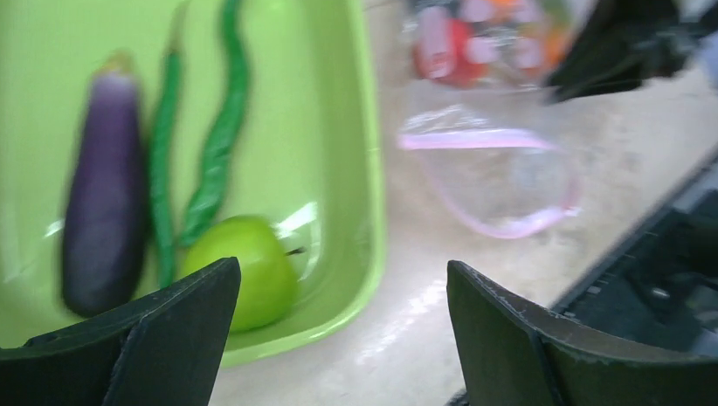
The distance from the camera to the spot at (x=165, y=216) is 27.5 centimeters.
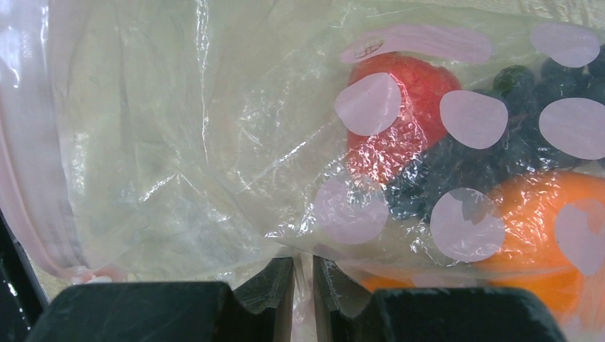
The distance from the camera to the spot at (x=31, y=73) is 20.3 centimeters.
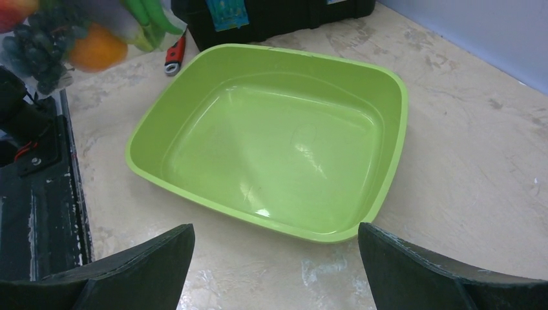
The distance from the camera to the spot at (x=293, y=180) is 41.2 centimeters.
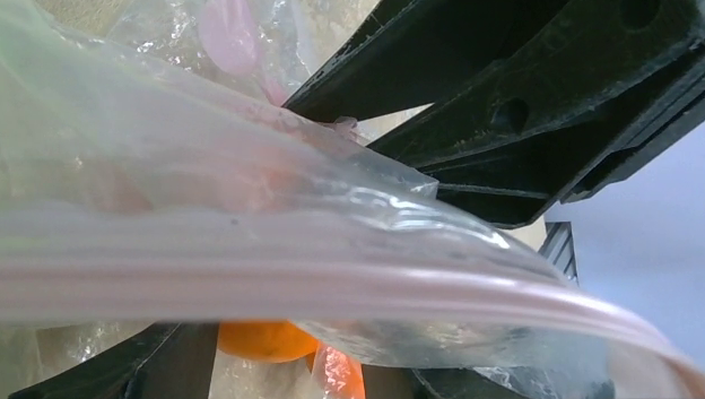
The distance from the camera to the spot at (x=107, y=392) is 6.9 centimeters.
